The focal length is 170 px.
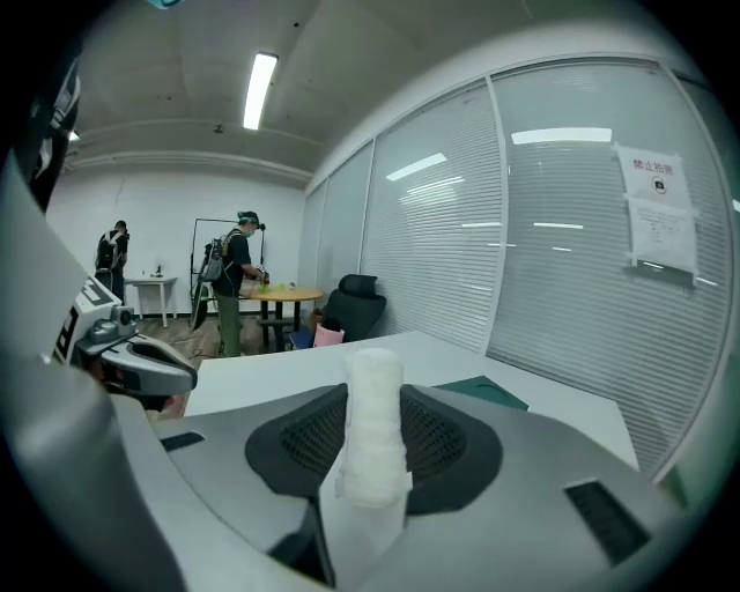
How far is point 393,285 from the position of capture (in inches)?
47.59

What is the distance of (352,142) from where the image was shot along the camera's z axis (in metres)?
1.710

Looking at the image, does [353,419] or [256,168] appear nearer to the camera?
[353,419]

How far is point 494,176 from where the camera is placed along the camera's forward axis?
0.639 m

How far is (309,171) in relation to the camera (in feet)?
9.585

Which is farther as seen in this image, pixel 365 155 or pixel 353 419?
pixel 365 155

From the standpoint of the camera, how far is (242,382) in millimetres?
380

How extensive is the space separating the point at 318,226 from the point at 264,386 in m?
2.523

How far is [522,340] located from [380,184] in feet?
4.805

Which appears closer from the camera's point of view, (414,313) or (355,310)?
(414,313)

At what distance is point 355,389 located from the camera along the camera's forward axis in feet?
0.318

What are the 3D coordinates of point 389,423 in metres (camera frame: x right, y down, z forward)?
(0.010, 0.076, 0.094)

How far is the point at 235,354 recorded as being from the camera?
1540 mm

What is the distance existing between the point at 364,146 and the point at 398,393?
220.1 centimetres

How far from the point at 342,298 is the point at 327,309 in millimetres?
168

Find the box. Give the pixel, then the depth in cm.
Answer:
(485, 392), 33.7 cm

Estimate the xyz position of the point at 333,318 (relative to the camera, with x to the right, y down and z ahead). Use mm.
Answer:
(-288, 141, 1277)

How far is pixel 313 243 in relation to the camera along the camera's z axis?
2609 mm
